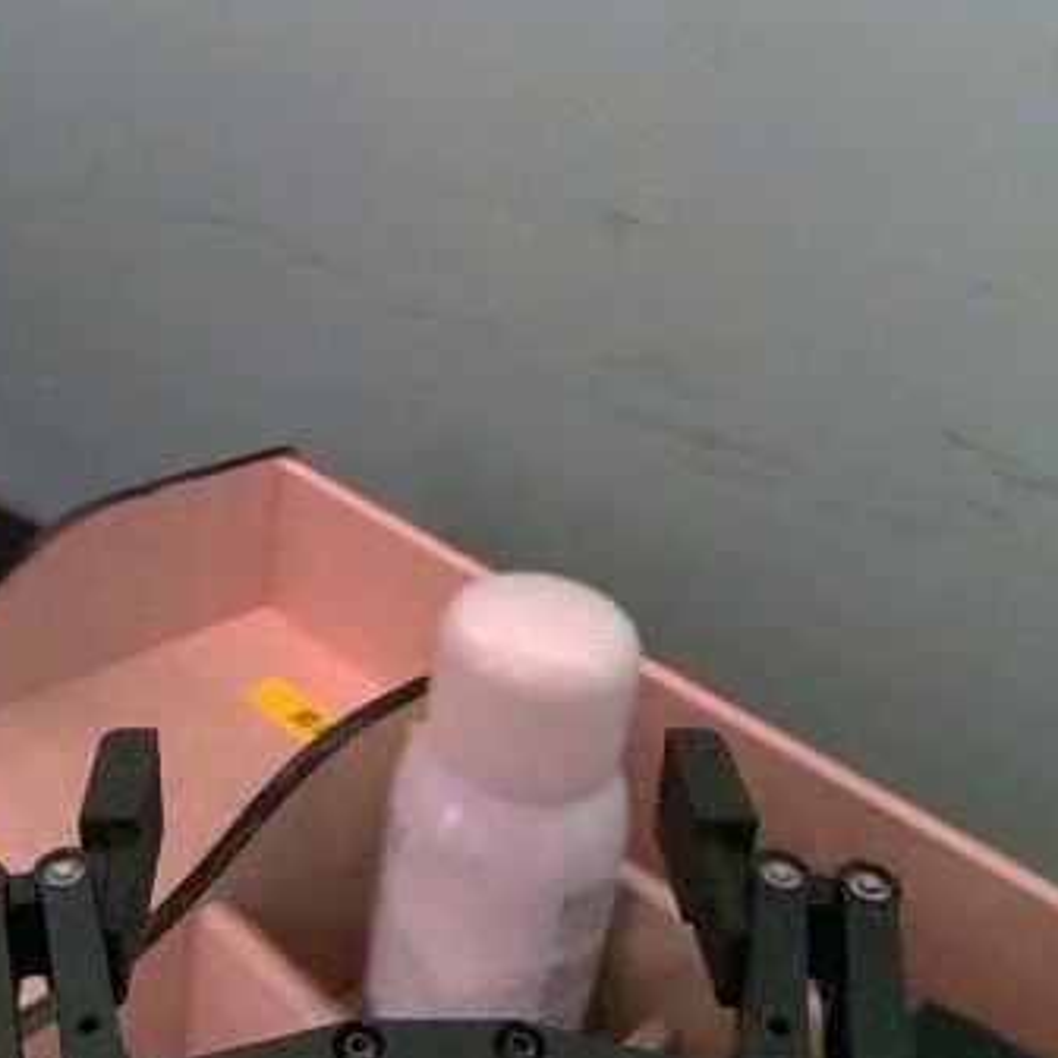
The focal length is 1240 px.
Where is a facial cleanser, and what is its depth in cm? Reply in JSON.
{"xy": [505, 795], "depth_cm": 21.0}
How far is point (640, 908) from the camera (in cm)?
25.0
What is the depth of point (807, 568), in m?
0.367
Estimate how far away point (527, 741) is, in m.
0.206
